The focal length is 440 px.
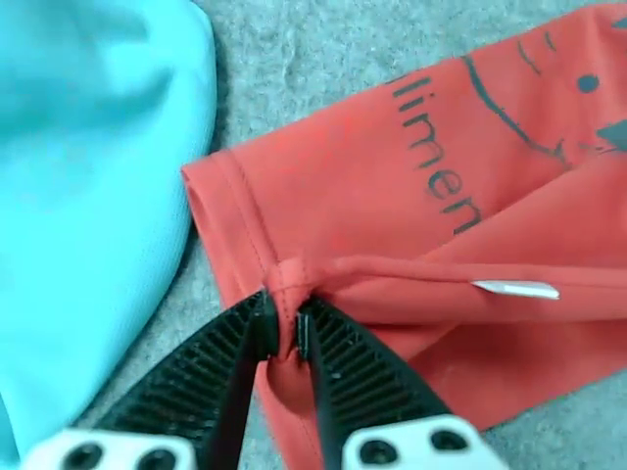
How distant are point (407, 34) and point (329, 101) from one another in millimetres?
46

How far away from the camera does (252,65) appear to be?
194mm

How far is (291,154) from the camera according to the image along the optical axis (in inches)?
6.72

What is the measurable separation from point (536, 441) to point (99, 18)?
24.8 centimetres

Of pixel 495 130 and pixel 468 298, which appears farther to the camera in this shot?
pixel 495 130

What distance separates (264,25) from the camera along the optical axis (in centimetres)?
19.7

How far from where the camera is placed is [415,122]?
0.567ft

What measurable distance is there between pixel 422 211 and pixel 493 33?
95 millimetres

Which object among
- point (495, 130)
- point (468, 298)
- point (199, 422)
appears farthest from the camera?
point (495, 130)

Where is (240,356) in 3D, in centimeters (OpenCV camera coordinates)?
(-1.4, 2.9, 10.1)

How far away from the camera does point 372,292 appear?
0.132 m

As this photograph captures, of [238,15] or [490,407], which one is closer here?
[490,407]

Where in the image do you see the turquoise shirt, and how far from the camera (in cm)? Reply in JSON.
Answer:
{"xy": [89, 166], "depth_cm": 18.5}

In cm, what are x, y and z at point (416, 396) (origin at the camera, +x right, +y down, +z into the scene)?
(2.3, 3.3, 8.8)

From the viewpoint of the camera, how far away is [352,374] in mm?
95

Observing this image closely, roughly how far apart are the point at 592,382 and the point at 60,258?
8.21 inches

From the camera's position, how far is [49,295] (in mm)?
174

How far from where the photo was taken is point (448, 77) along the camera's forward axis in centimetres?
17.9

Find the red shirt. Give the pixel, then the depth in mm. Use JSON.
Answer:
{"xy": [411, 236], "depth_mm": 164}
